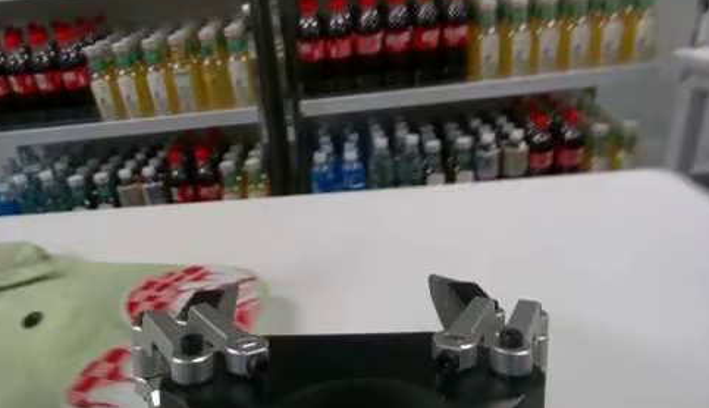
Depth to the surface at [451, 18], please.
1186 mm
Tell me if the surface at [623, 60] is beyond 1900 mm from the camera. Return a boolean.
false
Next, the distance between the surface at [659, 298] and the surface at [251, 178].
1086 mm
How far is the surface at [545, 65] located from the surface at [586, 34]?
114 mm
